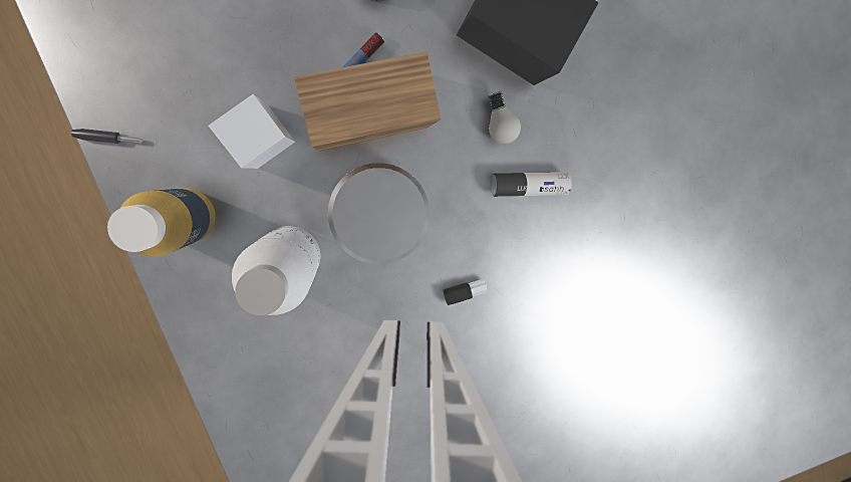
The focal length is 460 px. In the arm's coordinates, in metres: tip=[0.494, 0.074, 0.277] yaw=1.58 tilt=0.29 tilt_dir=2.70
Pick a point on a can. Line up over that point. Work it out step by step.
Can: pixel (378, 213)
Spot straight below the gripper: (379, 234)
Error right in the picture ≈ -0.002 m
Error up in the picture ≈ 0.018 m
Picture right, in the arm's axes = (cos(yaw), sin(yaw)) = (cos(1.58), sin(1.58)) = (-0.009, 1.000)
Picture up, in the arm's axes = (-sin(yaw), cos(yaw)) = (-1.000, -0.009)
Move = error right × picture right + error up × picture up = -0.002 × (-0.009, 1.000) + 0.018 × (-1.000, -0.009) = (-0.018, -0.002) m
New position = tip + move = (0.494, 0.074) + (-0.018, -0.002) = (0.476, 0.072) m
Length of the move = √((-0.018)² + (-0.002)²) = 0.018 m
Lined up to begin with (within 0.02 m)? 0.018 < 0.02, so yes
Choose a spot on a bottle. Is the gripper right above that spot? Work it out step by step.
Bottle: pixel (276, 271)
Spot straight below the gripper: (379, 234)
Error right in the picture ≈ -0.069 m
Error up in the picture ≈ -0.013 m
Picture right, in the arm's axes = (cos(yaw), sin(yaw)) = (cos(1.58), sin(1.58)) = (-0.009, 1.000)
Picture up, in the arm's axes = (-sin(yaw), cos(yaw)) = (-1.000, -0.009)
Move = error right × picture right + error up × picture up = -0.069 × (-0.009, 1.000) + (-0.013) × (-1.000, -0.009) = (0.014, -0.069) m
New position = tip + move = (0.494, 0.074) + (0.014, -0.069) = (0.508, 0.005) m
Length of the move = √(0.014² + (-0.069)²) = 0.070 m
Lined up (within 0.02 m)? 0.070 ≥ 0.02, so no
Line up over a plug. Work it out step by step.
Plug: pixel (464, 291)
Spot straight below the gripper: (379, 234)
Error right in the picture ≈ 0.081 m
Error up in the picture ≈ -0.054 m
Picture right, in the arm's axes = (cos(yaw), sin(yaw)) = (cos(1.58), sin(1.58)) = (-0.009, 1.000)
Picture up, in the arm's axes = (-sin(yaw), cos(yaw)) = (-1.000, -0.009)
Move = error right × picture right + error up × picture up = 0.081 × (-0.009, 1.000) + (-0.054) × (-1.000, -0.009) = (0.053, 0.081) m
New position = tip + move = (0.494, 0.074) + (0.053, 0.081) = (0.547, 0.155) m
Length of the move = √(0.053² + 0.081²) = 0.097 m
Lined up to begin with (within 0.02 m)? 0.097 ≥ 0.02, so no
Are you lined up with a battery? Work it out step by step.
Battery: pixel (530, 184)
Spot straight below the gripper: (379, 234)
Error right in the picture ≈ 0.132 m
Error up in the picture ≈ 0.047 m
Picture right, in the arm's axes = (cos(yaw), sin(yaw)) = (cos(1.58), sin(1.58)) = (-0.009, 1.000)
Picture up, in the arm's axes = (-sin(yaw), cos(yaw)) = (-1.000, -0.009)
Move = error right × picture right + error up × picture up = 0.132 × (-0.009, 1.000) + 0.047 × (-1.000, -0.009) = (-0.048, 0.132) m
New position = tip + move = (0.494, 0.074) + (-0.048, 0.132) = (0.446, 0.206) m
Length of the move = √((-0.048)² + 0.132²) = 0.140 m
Lined up (within 0.02 m)? 0.140 ≥ 0.02, so no
